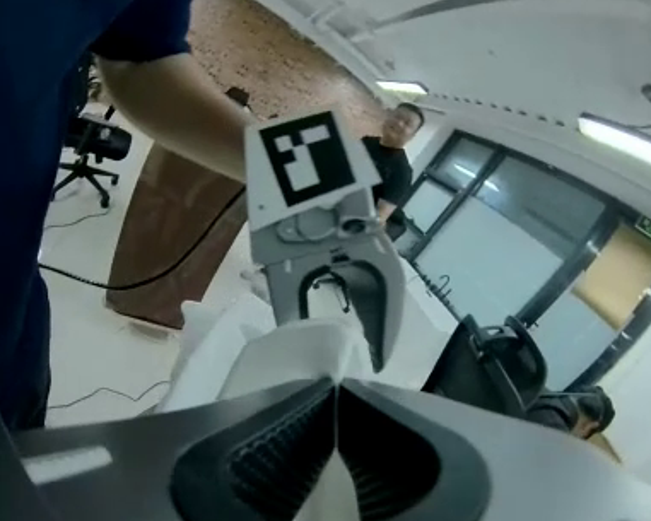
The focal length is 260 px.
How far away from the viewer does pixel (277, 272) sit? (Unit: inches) 7.4 in
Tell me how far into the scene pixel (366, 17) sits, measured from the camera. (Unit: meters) 2.374 m
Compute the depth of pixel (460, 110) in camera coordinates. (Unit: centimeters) 312.7 cm
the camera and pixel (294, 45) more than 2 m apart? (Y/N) Y
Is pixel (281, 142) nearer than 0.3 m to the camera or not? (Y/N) Y
